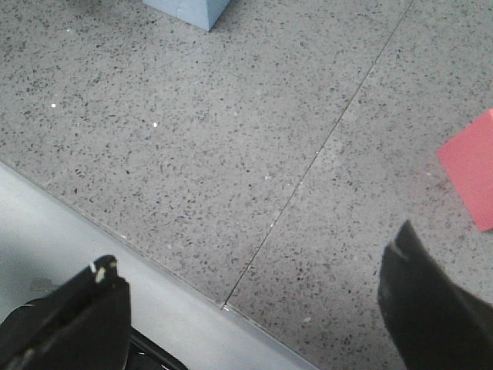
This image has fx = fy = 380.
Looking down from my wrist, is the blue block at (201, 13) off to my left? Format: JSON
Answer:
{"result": true}
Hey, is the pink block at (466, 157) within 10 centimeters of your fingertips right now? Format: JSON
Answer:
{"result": false}
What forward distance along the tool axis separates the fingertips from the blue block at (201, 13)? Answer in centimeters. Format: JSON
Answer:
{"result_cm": 21.1}
